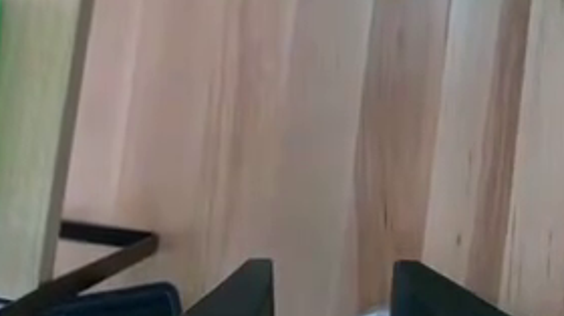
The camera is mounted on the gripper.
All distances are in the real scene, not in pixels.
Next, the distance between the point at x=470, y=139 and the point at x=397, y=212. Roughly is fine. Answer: approx. 6 cm
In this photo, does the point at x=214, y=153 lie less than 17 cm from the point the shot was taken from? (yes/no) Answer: no
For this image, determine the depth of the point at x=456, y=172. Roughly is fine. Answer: approx. 37 cm
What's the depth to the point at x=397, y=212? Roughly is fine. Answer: approx. 37 cm
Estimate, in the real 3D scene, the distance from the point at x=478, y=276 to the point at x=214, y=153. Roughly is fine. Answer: approx. 16 cm
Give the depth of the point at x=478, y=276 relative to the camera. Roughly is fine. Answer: approx. 36 cm
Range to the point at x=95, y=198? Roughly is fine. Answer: approx. 39 cm
